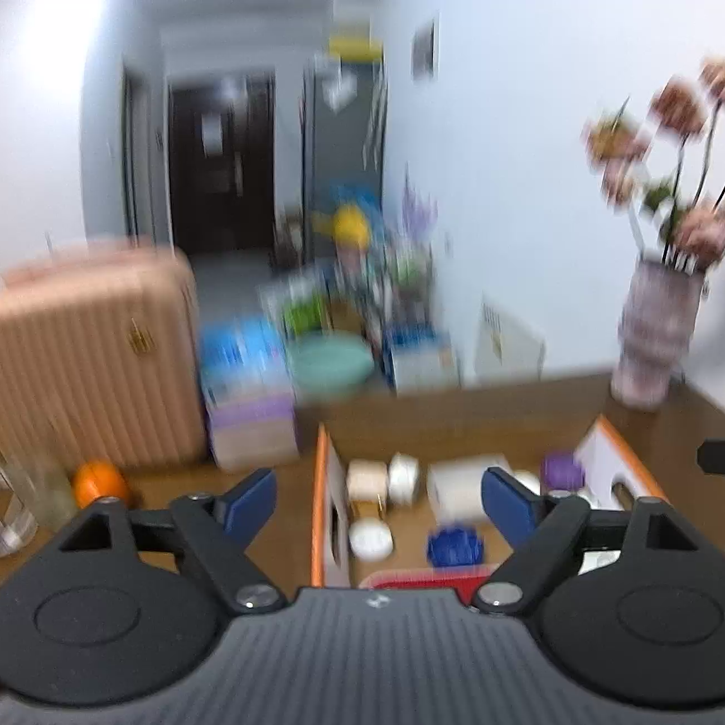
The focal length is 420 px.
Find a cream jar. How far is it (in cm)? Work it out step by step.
Position in the image: (367, 478)
Opposite edges: (346, 480), (386, 483)
Size in the image = √((386 − 346)² + (483 − 480)²) = 40 px
Actual size ≈ 4.1 cm
Depth = focal length × actual size ÷ size in the image = 420 × 4.1 ÷ 40 = 43.0 cm
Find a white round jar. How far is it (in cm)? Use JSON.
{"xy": [404, 477], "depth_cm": 40.8}
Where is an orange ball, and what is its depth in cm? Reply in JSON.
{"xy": [100, 483], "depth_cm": 35.3}
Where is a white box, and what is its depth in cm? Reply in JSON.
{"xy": [459, 486], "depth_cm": 39.9}
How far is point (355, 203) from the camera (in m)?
2.47
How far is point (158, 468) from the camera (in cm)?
44.8
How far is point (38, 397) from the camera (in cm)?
33.7
